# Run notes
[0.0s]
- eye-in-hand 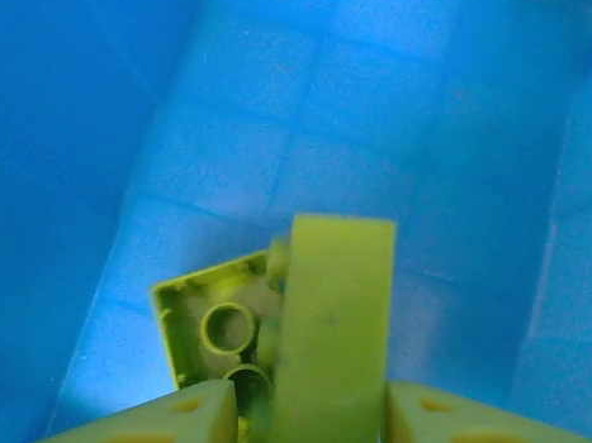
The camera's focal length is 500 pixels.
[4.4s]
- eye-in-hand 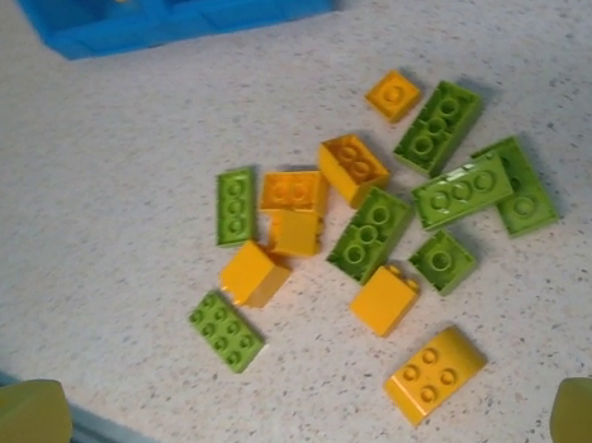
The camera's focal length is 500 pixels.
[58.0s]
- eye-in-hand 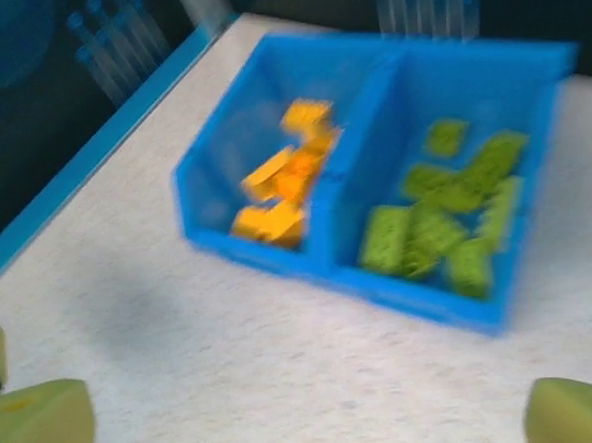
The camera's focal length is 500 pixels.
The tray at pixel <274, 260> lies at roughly 0.450 m from the camera.
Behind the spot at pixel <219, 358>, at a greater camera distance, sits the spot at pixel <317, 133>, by 0.096 m.
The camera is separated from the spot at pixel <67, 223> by 0.638 m.
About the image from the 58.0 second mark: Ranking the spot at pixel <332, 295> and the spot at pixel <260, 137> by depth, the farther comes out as the spot at pixel <260, 137>.
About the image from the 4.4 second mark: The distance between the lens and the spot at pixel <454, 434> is 0.309 m.
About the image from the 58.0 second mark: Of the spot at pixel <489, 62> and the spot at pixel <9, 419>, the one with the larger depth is the spot at pixel <489, 62>.
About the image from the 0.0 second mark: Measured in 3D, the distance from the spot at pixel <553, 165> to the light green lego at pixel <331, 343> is 0.109 m.
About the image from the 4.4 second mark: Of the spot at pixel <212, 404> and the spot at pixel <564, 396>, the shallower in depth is the spot at pixel <564, 396>.
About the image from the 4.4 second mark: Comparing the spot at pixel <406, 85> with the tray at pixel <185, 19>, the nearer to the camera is the spot at pixel <406, 85>.
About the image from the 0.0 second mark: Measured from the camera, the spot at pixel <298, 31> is 0.163 m away.
